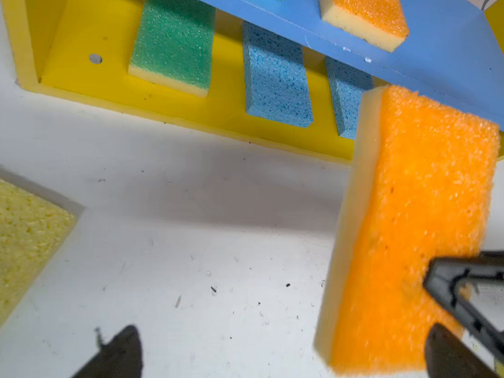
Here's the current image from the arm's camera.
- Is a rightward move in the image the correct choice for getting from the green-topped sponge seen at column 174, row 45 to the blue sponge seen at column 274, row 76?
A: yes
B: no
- A
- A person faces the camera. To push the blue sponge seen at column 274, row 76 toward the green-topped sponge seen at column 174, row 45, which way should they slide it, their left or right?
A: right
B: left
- A
